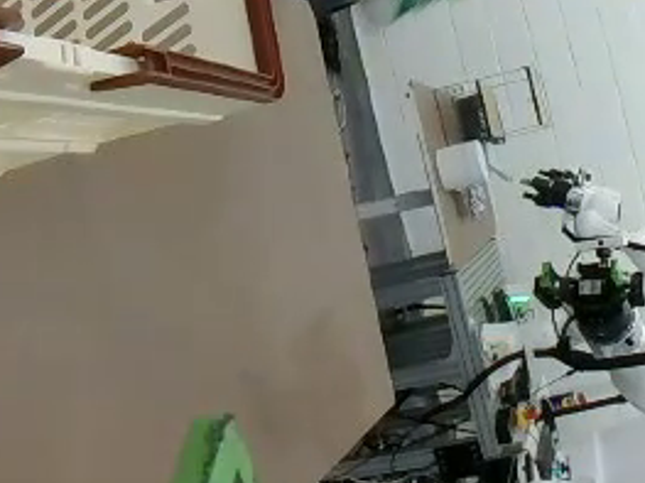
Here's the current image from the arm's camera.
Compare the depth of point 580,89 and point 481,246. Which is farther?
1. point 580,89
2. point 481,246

1

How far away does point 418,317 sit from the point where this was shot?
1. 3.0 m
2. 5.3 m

1

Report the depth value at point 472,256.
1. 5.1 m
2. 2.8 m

2

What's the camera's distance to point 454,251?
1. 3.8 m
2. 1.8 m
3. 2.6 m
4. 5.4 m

3

